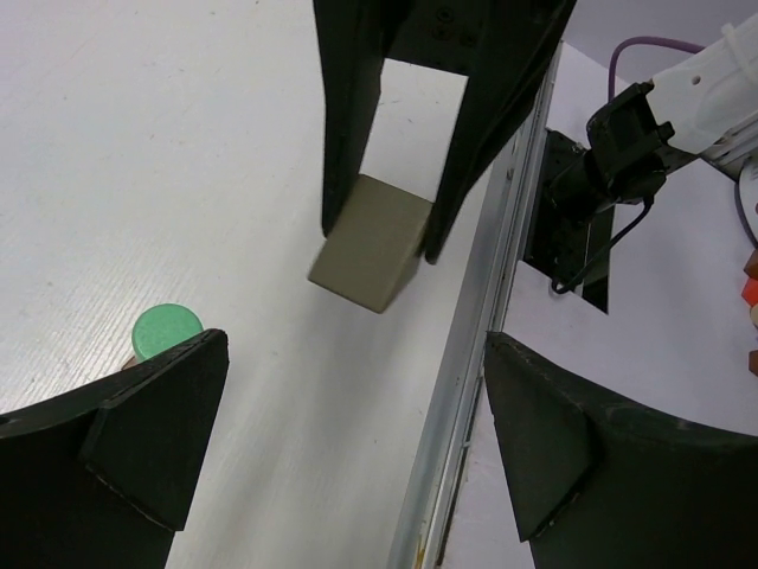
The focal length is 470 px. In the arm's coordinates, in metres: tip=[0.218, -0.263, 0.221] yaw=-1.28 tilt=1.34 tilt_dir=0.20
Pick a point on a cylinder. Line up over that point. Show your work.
Cylinder: at (166, 331)
Where the gripper would land: (255, 429)
Offset right in the picture ≈ -0.061 m
Offset up in the picture ≈ 0.020 m
Picture right, in the arm's axes = (cos(yaw), sin(yaw)) = (cos(-1.28), sin(-1.28)) = (0.287, -0.958)
Picture up, in the arm's axes = (-sin(yaw), cos(yaw)) = (0.958, 0.287)
Move = offset right · picture right + offset up · picture up = -0.061 · (0.287, -0.958) + 0.020 · (0.958, 0.287) = (0.002, 0.064) m
New position = tip + move = (0.218, -0.263) + (0.002, 0.064) = (0.220, -0.199) m
Distance to move = √(0.002² + 0.064²) = 0.064 m
Lined up to begin with (within 0.02 m)? 0.064 ≥ 0.02, so no
